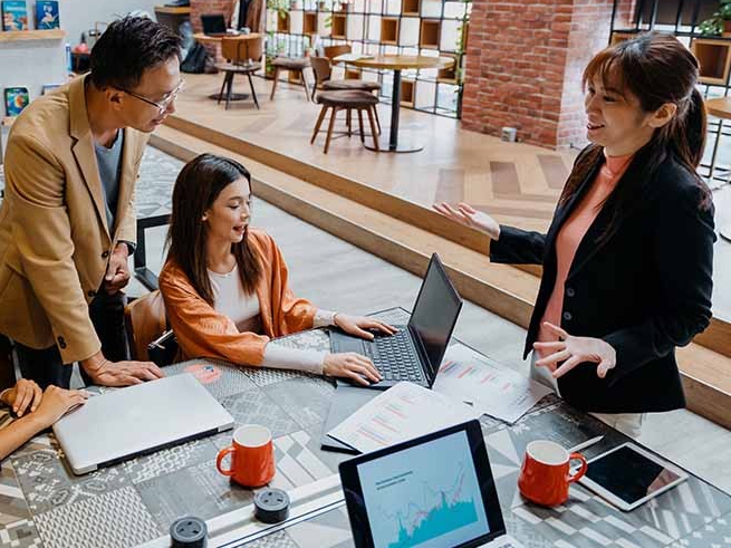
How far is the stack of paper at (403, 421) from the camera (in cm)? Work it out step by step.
Edges: (326, 434), (479, 413)
True size ~ 32.9 cm
Size in the image = sqrt((479 - 326)**2 + (434 - 413)**2) = 154 px
Focal length ~ 710 px
Distance = focal length * true size / size in the image = 710 * 32.9 / 154 = 151.7 cm
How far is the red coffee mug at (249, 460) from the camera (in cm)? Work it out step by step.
Edges: (248, 424), (248, 489)
True size ~ 11.9 cm
Size in the image = 489 - 424 = 65 px
Distance = focal length * true size / size in the image = 710 * 11.9 / 65 = 130.0 cm
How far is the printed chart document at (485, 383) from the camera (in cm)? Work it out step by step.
Edges: (444, 355), (540, 401)
True size ~ 24.9 cm
Size in the image = sqrt((540 - 444)**2 + (401 - 355)**2) = 106 px
Distance = focal length * true size / size in the image = 710 * 24.9 / 106 = 166.8 cm
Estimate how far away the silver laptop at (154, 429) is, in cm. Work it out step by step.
Edges: (57, 443), (212, 395)
True size ~ 33.7 cm
Size in the image = sqrt((212 - 57)**2 + (443 - 395)**2) = 162 px
Distance = focal length * true size / size in the image = 710 * 33.7 / 162 = 147.7 cm
